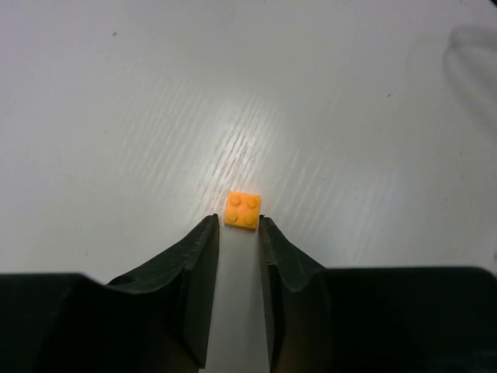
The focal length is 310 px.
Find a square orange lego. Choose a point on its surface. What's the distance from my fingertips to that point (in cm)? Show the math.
Where the fingertips would meet: pixel (237, 224), depth ≈ 14.9 cm
Square orange lego: pixel (241, 210), depth ≈ 15.0 cm
Forward = object depth - fingertip depth = 15.0 - 14.9 = 0.1 cm
Right of the fingertips ≈ 0.2 cm
Down from the fingertips ≈ -0.7 cm
Total distance = √(forward² + right² + down²) = √(0.1² + 0.2² + (-0.7)²) = 0.7 cm
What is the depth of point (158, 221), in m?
0.151
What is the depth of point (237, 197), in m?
0.150
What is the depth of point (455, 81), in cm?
16.8
